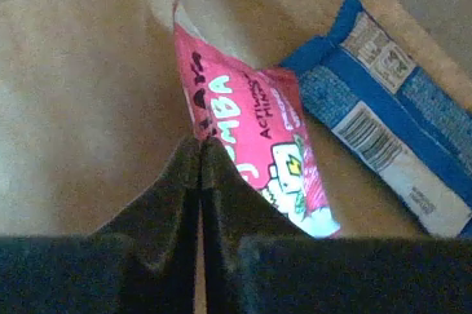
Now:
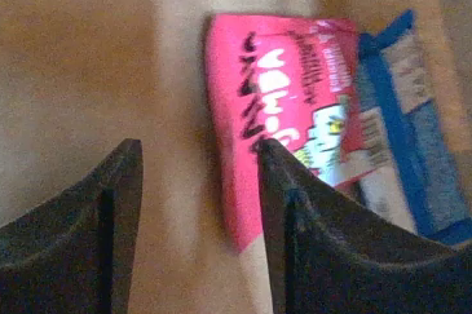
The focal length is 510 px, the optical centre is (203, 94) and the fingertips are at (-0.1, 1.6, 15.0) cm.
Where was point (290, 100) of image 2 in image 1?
[244, 131]
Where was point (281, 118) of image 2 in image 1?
[237, 150]
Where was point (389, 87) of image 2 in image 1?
[366, 75]
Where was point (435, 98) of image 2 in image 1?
[419, 65]
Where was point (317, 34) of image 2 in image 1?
[259, 73]
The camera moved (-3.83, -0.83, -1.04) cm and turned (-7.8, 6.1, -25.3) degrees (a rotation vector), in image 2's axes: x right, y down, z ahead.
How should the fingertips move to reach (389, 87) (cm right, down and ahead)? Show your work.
In image 1: (366, 75)
Lens distortion: small
Without the rotation = (366, 75) rotated by (7.8, -6.1, 25.3) degrees = (318, 67)
Shift in x = 318 - 389 = -71 px
Pixels from centre = 318 - 203 = 115 px
Depth = (focal length · move right - pixels from centre · move ahead) / shift = (510 · (-3.83) - 115 · (-1.04)) / (-71) = (-1953.3 - (-119.6)) / (-71) = -1833.7 / (-71) = 25.8 cm
Right of the camera = (x - centre x) · depth / focal length = (389 - 203) · 25.8 / 510 = 9.4 cm
Down from the camera = (y - centre y) · depth / focal length = (87 - 94) · 25.8 / 510 = -0.4 cm
From the fingertips = (right, down, depth) - fingertips = (9.4, -0.4, 25.8) - (-0.1, 1.6, 15.0) = (9.5, -2.0, 10.8) cm
Between the fingers? no
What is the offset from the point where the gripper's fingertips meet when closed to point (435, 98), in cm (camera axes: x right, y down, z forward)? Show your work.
In image 1: (419, 65)
Lens distortion: small
Without the rotation = (419, 65) rotated by (7.8, -6.1, 25.3) degrees = (367, 80)
Shift in x = 367 - 435 = -68 px
Pixels from centre = 367 - 203 = 164 px
Depth = (focal length · move right - pixels from centre · move ahead) / shift = (510 · (-3.83) - 164 · (-1.04)) / (-68) = (-1953.3 - (-170.56)) / (-68) = -1782.74 / (-68) = 26.2 cm
Right of the camera = (x - centre x) · depth / focal length = (435 - 203) · 26.2 / 510 = 11.9 cm
Down from the camera = (y - centre y) · depth / focal length = (98 - 94) · 26.2 / 510 = 0.2 cm
From the fingertips = (right, down, depth) - fingertips = (11.9, 0.2, 26.2) - (-0.1, 1.6, 15.0) = (12.0, -1.4, 11.2) cm
Between the fingers? no
